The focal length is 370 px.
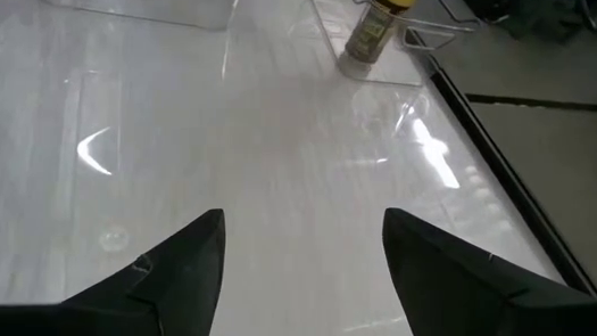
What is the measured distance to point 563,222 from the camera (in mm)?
1861

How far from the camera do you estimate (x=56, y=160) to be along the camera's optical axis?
0.306m

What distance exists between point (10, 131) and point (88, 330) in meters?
0.354

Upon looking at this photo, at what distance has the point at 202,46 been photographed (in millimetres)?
455

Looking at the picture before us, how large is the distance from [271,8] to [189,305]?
0.555 meters

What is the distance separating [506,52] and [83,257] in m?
3.234

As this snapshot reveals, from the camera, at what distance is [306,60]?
1.663 ft

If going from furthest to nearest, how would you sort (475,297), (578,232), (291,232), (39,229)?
(578,232) > (291,232) > (39,229) > (475,297)

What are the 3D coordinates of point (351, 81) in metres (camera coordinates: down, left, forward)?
(-0.118, -0.072, 0.511)

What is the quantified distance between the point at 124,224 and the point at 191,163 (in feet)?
0.280

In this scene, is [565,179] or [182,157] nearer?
[182,157]

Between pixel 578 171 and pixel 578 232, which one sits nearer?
pixel 578 232

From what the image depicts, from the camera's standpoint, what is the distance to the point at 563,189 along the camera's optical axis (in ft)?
6.646

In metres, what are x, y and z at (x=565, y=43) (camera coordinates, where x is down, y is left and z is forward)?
(-1.081, -2.324, 3.329)

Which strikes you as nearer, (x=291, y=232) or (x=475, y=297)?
(x=475, y=297)

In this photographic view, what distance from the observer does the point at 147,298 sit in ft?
0.190

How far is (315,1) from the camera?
611 millimetres

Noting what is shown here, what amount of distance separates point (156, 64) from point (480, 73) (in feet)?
8.419

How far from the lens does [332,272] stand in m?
0.334

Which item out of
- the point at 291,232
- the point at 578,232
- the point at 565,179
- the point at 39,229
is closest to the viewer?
the point at 39,229

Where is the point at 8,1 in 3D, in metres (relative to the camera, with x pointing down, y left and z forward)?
(-0.187, 0.326, 0.392)

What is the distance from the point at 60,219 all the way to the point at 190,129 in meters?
0.145

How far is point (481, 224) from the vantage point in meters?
0.434
